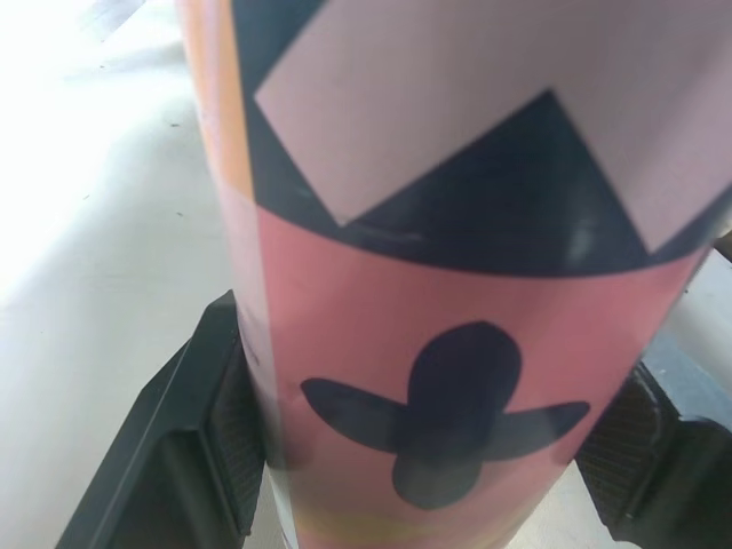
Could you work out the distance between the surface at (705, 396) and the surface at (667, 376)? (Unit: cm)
That's roughly 0.5 centimeters.

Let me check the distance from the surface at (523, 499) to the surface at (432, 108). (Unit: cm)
It comes to 5.7 centimeters.

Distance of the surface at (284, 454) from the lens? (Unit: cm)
It's about 6.4 centimeters away.

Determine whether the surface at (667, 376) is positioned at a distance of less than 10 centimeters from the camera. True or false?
True.

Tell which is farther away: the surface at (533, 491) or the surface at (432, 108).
The surface at (533, 491) is further away.

